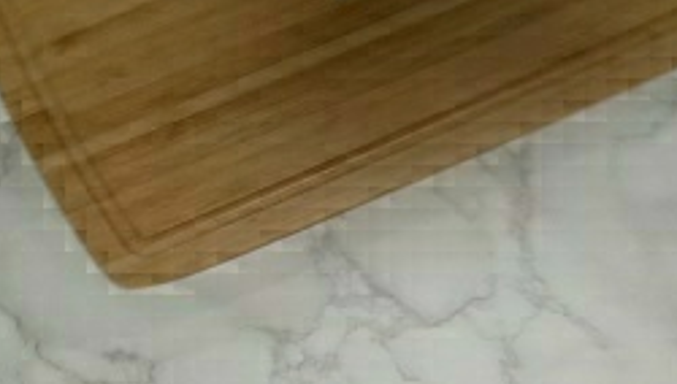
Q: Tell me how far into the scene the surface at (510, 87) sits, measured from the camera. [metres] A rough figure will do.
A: It's roughly 0.39m from the lens.
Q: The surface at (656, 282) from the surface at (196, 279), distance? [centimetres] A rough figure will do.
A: It's about 22cm.
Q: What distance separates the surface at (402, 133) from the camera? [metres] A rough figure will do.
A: It's 0.40m away.
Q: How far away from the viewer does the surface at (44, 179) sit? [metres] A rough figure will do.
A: 0.41m.
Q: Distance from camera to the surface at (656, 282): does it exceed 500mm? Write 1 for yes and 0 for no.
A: 0
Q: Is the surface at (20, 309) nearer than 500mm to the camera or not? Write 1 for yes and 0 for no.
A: 1
